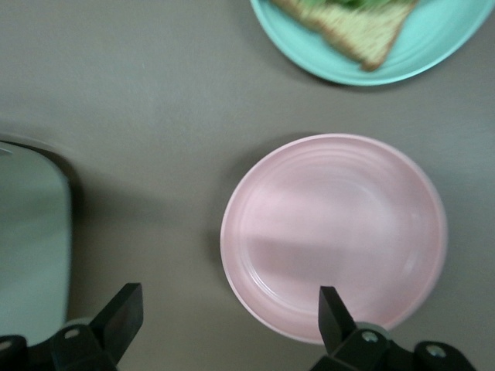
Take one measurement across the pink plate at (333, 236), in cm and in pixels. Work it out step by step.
Actual span ≈ 21.3 cm
Edge pixels: (222, 260), (444, 212)
Span in pixels = √((444 - 222)² + (260 - 212)²) = 227 px
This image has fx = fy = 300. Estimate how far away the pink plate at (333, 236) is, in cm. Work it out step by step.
Depth = focal length · actual span / span in pixels = 300 · 21.3 / 227 = 28.1 cm
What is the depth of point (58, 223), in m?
0.266
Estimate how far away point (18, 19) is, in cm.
26.5
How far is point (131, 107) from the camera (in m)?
0.276
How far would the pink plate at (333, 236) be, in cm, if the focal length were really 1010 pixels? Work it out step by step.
Depth = focal length · actual span / span in pixels = 1010 · 21.3 / 227 = 94.8 cm
